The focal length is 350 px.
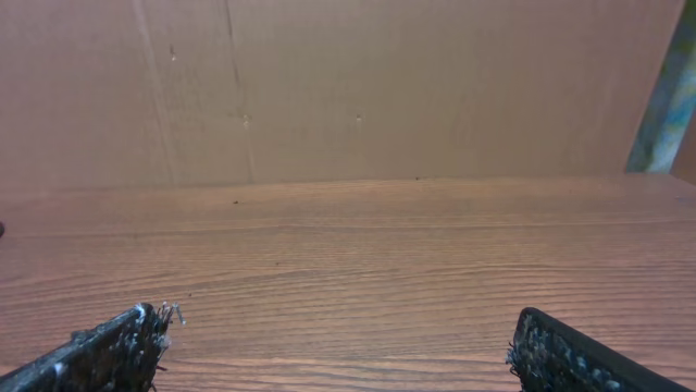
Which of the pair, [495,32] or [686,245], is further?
[495,32]

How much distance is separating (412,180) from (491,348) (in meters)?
0.36

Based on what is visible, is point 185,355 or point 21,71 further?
point 21,71

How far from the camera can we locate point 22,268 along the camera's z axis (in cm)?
43.7

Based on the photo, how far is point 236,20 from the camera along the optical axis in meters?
0.54

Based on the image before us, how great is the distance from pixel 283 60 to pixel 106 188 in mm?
413

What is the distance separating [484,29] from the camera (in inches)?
21.10

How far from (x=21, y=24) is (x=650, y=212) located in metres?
0.98

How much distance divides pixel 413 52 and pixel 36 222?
64.5 cm

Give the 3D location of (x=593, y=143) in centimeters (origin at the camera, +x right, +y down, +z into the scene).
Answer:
(43.0, -8.9, 60.6)

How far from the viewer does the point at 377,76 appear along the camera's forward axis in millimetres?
567

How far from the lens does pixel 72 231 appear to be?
1.688 feet

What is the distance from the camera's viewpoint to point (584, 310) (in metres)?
0.34

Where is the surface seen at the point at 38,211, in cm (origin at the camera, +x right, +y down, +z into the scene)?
(-50.8, 2.8, 57.9)

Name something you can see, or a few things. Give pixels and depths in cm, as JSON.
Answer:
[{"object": "cardboard wall", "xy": [348, 88], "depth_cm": 57.6}]

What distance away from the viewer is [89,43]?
55.5 cm

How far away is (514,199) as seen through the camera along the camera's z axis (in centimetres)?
54.6

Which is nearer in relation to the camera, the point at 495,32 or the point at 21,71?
the point at 495,32
